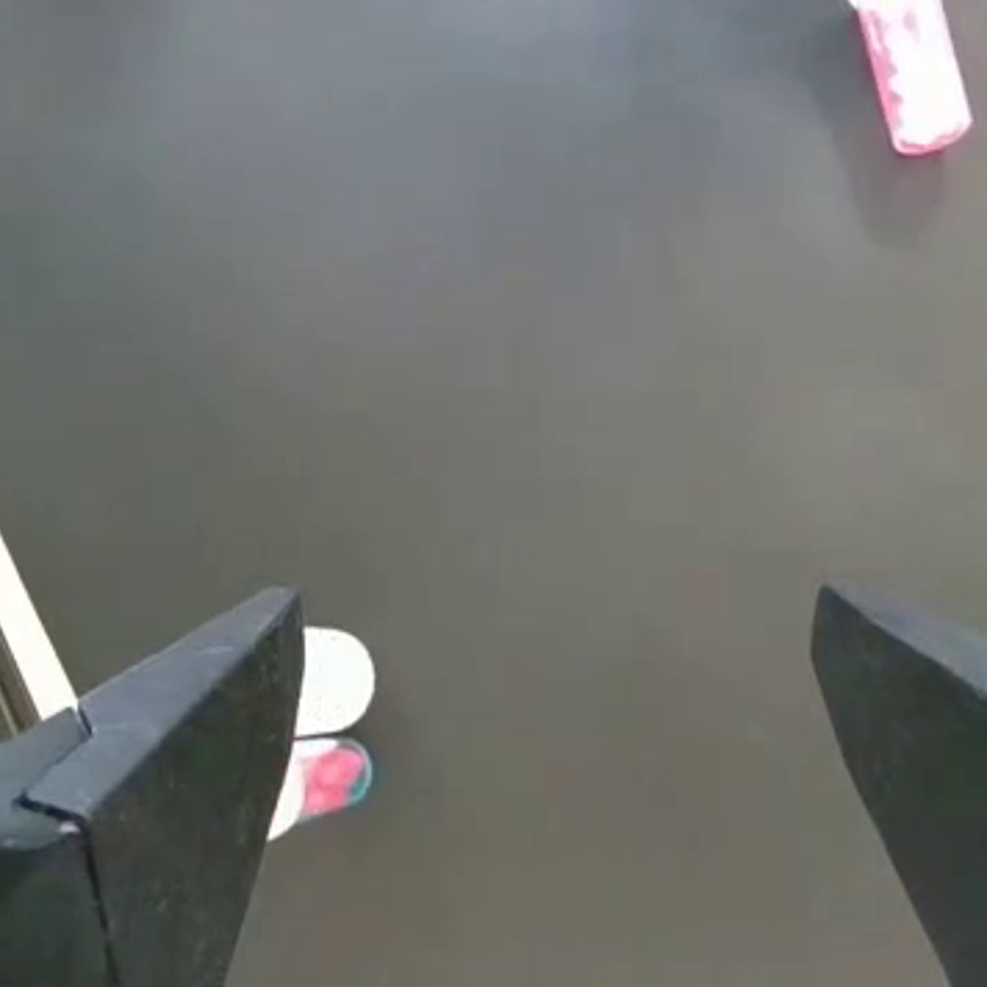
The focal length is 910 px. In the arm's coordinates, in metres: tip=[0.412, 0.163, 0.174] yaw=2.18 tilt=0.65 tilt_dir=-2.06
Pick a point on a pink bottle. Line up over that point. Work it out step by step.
Pink bottle: pixel (907, 40)
Going straight down, the gripper lands at: (726, 668)
Gap right in the image ≈ 0.065 m
Gap up in the image ≈ 0.190 m
Image right, in the arm's axes = (cos(yaw), sin(yaw)) = (cos(2.18), sin(2.18)) = (-0.572, 0.820)
Image up, in the arm's axes = (-sin(yaw), cos(yaw)) = (-0.820, -0.572)
Move = gap right × image right + gap up × image up = 0.065 × (-0.572, 0.820) + 0.190 × (-0.820, -0.572) = (-0.193, -0.055) m
Goal = tip + move = (0.412, 0.163) + (-0.193, -0.055) = (0.219, 0.108) m
Distance to move = √((-0.193)² + (-0.055)²) = 0.201 m
Already lined up (within 0.02 m)? 0.201 ≥ 0.02, so no
